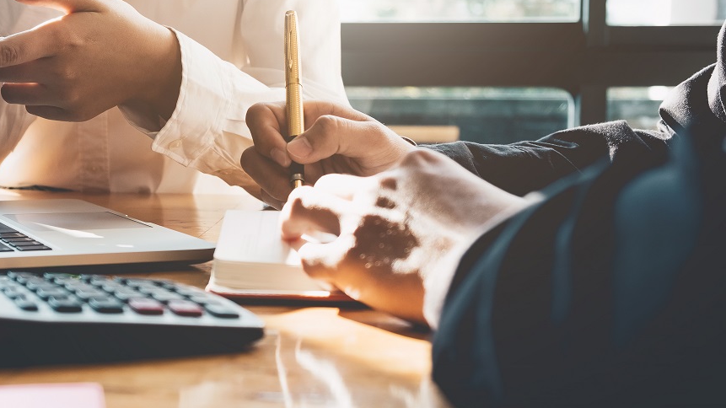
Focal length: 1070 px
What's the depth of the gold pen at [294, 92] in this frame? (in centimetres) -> 79.8 cm.
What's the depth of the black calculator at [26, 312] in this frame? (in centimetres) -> 46.8 cm.
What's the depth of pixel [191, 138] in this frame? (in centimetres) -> 91.3 cm.
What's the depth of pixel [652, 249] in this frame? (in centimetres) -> 36.4 cm.
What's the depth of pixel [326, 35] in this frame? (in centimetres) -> 113.8 cm.
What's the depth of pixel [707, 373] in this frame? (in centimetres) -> 36.4 cm.
